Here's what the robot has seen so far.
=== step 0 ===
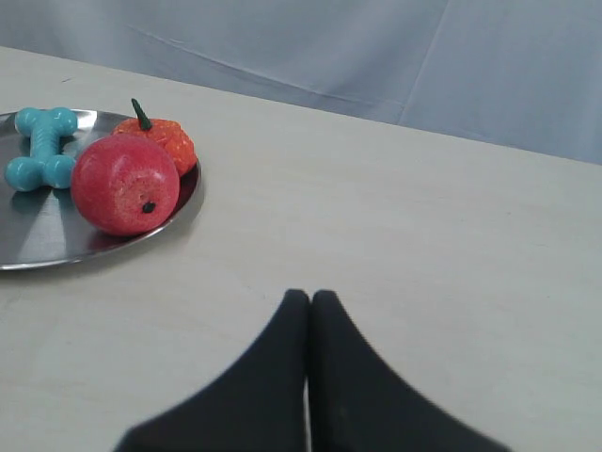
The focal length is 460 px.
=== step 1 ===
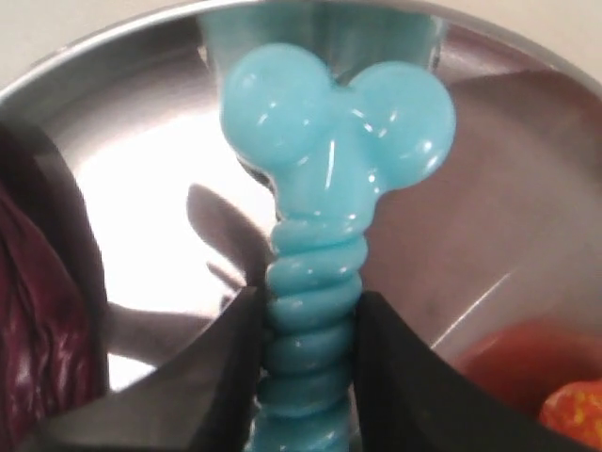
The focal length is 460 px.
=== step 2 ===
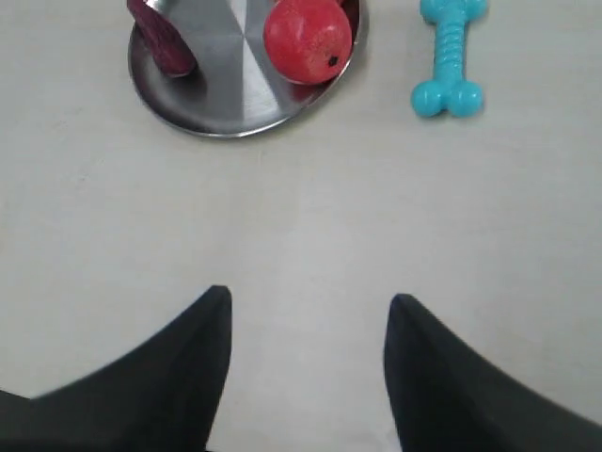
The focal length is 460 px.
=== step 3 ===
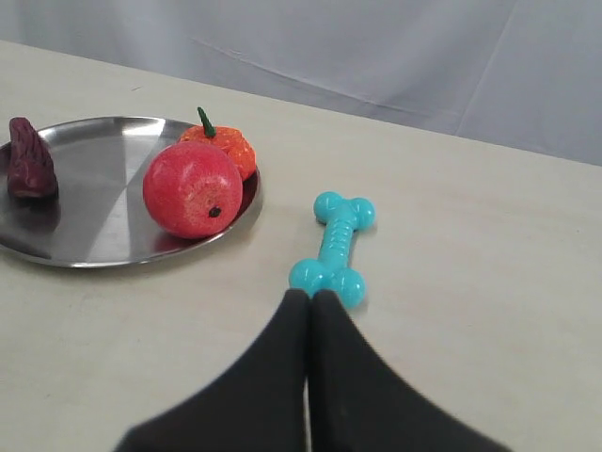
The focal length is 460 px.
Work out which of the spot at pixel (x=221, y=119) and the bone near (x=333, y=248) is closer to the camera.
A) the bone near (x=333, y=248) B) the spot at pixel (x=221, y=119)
A
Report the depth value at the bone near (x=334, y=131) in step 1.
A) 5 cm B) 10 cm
B
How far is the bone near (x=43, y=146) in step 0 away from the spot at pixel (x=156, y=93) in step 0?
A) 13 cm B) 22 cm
B
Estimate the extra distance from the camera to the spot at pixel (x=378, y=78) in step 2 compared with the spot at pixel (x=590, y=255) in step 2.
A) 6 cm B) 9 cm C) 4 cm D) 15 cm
B
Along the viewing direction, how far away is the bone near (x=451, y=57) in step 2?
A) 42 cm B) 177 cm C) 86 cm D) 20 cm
A
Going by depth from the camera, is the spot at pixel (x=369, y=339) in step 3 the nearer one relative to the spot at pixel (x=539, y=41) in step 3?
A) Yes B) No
A
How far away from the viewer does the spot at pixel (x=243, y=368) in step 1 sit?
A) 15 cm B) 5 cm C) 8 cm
C
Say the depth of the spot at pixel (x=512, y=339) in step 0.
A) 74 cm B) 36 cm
B
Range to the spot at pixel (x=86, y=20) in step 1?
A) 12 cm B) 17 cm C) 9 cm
A
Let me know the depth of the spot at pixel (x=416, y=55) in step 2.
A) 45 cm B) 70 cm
A
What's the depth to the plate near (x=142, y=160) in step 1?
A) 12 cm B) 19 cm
A
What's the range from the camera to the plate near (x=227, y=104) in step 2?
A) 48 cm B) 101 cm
A
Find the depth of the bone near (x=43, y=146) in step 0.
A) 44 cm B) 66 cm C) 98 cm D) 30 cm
A
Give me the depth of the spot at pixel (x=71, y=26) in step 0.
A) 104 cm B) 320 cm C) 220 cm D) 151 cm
A
